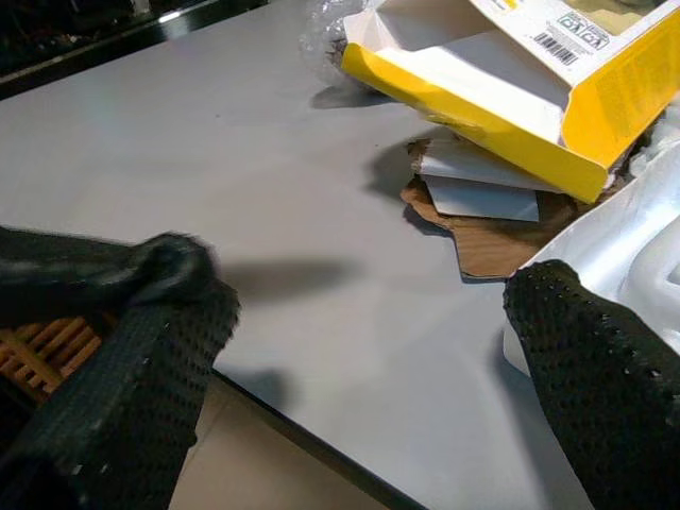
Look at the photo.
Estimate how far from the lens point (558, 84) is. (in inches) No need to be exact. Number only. 6
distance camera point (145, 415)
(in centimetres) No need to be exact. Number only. 6
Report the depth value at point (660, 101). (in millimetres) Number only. 172
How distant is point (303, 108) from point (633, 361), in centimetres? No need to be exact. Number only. 27
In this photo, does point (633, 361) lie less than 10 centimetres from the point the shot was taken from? yes
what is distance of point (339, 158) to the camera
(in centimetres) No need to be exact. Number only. 23
